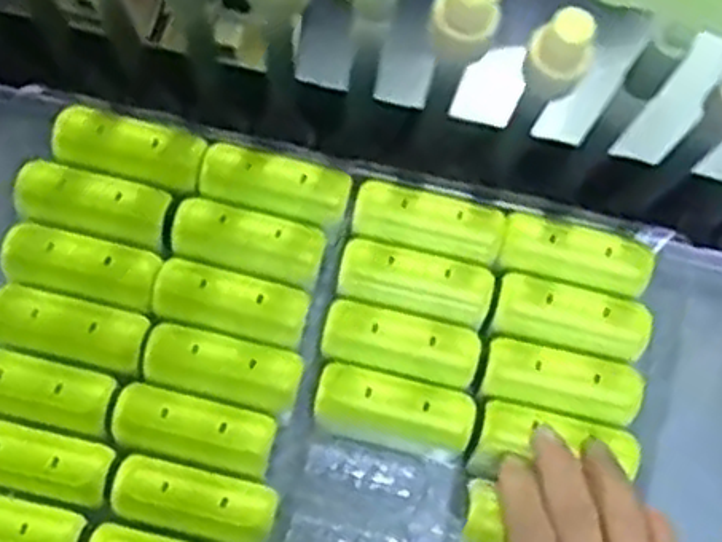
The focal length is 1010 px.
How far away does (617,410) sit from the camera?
0.494 m

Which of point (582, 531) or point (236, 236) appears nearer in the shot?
point (582, 531)

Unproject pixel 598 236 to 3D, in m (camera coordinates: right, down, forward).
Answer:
(0.120, -0.017, 0.510)

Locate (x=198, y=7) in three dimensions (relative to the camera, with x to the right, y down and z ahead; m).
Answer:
(-0.067, -0.108, 0.413)

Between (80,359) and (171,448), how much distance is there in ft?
0.206

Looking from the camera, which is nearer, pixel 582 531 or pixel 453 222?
pixel 582 531

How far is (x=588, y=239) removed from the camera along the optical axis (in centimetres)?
50.9

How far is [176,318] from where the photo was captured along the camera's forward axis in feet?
1.626

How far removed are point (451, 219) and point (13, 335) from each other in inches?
8.79

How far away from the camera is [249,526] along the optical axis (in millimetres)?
469

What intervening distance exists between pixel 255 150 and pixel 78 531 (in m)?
0.204

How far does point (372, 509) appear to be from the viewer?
505mm

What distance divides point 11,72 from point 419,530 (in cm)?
34.5

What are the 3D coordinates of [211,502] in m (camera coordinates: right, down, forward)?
(-0.070, 0.108, 0.469)

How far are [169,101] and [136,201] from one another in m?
0.078

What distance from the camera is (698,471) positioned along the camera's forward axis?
557mm

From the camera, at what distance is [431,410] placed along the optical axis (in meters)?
0.485

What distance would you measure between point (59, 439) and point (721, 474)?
348 millimetres

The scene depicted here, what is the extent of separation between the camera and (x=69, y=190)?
0.503 meters

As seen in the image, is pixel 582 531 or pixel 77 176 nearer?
pixel 582 531

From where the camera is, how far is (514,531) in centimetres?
44.7
